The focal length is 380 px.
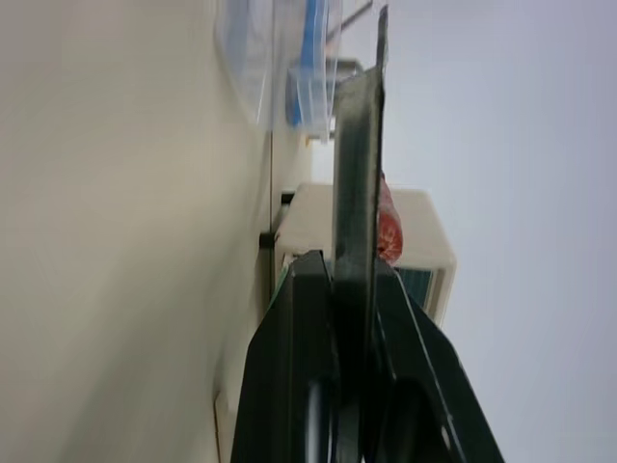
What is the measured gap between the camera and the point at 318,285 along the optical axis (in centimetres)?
7.2

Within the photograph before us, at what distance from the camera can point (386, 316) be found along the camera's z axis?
0.214ft
